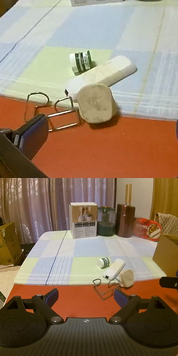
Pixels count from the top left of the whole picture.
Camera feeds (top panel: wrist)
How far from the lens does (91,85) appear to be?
30.0 cm

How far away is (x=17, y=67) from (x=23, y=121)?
0.135m

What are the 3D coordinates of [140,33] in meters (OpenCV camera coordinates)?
(0.097, -0.105, 0.443)

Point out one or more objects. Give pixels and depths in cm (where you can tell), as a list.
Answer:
- white remote (104, 74): 35.7 cm
- small white-capped bottle (82, 61): 37.7 cm
- wire rack (51, 111)
- beige block (96, 103): 30.0 cm

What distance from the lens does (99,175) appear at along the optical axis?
0.851ft

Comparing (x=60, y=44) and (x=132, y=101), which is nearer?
(x=132, y=101)

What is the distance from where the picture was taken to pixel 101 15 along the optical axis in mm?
525

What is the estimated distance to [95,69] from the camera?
14.52 inches

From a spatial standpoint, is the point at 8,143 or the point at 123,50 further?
the point at 123,50

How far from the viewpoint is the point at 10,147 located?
8.3cm

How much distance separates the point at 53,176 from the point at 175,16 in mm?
390

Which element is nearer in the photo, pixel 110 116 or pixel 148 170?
pixel 148 170

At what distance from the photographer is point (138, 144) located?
279mm

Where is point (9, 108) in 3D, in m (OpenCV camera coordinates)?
(-0.127, 0.032, 0.369)

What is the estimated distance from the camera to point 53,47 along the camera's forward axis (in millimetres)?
464

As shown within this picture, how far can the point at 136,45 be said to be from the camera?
1.369ft

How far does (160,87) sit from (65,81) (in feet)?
0.490

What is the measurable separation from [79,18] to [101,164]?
0.363m
